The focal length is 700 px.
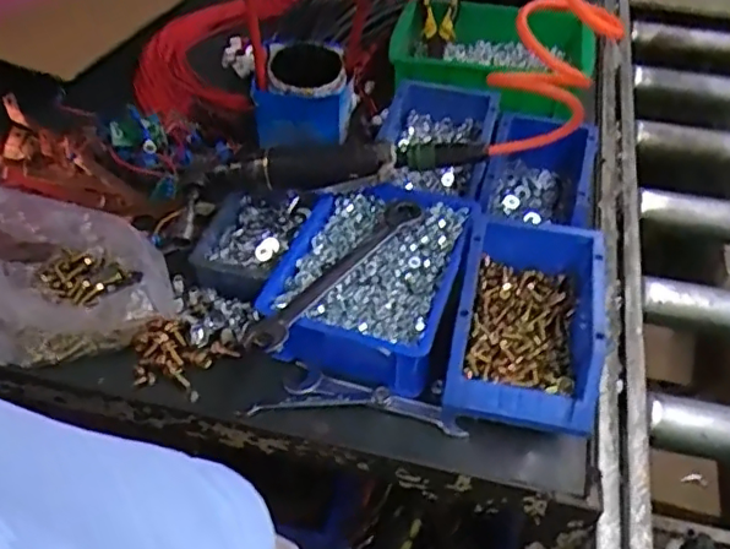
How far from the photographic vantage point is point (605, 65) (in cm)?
96.2

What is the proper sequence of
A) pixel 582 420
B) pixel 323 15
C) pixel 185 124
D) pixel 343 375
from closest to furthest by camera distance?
pixel 582 420, pixel 343 375, pixel 185 124, pixel 323 15

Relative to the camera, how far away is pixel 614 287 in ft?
2.228

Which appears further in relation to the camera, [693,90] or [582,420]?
[693,90]

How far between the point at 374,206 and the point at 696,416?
1.096 ft

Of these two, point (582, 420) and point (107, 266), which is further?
point (107, 266)

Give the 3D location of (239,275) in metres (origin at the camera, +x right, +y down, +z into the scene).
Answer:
(-0.108, 0.001, 0.600)

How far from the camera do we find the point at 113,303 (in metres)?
0.554

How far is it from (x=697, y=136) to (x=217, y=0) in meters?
0.649

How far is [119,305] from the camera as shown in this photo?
0.548 meters

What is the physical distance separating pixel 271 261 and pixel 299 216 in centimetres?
6.2

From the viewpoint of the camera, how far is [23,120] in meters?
0.753

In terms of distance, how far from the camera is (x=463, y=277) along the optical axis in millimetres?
567

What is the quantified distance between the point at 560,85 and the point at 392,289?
220 mm

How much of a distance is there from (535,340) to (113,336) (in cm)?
35.5

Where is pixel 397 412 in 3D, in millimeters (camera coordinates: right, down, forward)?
(26, 110, 557)

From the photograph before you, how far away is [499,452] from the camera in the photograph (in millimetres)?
538

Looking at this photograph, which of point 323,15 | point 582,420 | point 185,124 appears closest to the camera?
point 582,420

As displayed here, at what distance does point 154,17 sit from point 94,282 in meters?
0.384

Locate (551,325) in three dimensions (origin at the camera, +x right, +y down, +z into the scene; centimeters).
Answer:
(16.1, 4.4, 59.9)

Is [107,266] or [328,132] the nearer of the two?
[107,266]

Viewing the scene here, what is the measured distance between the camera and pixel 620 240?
0.717 meters

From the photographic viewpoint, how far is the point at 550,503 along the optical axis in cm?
50.9
